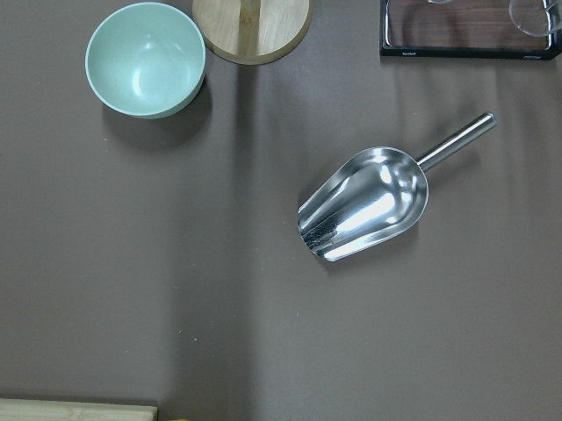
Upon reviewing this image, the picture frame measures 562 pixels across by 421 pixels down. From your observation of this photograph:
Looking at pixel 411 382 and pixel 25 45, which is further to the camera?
pixel 25 45

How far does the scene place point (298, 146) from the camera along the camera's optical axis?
1.594ft

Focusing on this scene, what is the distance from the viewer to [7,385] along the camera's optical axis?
0.455 meters

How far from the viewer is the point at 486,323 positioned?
44.9 cm

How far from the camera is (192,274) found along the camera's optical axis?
467 millimetres

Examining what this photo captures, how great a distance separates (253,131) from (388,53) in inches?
7.51

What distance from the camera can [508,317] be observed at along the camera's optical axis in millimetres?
449

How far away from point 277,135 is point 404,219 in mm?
177

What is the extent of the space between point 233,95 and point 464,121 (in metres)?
0.280

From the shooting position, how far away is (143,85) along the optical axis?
494 millimetres

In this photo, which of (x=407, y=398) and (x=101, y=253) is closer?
(x=407, y=398)

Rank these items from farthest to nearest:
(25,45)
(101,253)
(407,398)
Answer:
(25,45)
(101,253)
(407,398)

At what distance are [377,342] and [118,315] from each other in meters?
0.294

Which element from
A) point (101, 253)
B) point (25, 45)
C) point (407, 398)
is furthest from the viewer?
point (25, 45)

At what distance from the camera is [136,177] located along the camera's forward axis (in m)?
0.486

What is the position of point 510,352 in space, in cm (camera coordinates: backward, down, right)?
(-44.3, 15.7, 25.0)

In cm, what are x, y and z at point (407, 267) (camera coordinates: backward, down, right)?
(-46.0, 6.7, 14.3)

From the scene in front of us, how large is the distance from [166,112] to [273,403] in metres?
0.342

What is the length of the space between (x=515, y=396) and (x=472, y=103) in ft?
1.100

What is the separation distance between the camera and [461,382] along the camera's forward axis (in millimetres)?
440

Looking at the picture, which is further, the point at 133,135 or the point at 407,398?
the point at 133,135

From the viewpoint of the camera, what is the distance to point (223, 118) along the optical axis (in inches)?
19.44

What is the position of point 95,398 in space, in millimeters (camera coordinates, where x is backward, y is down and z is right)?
(-450, 211, -208)
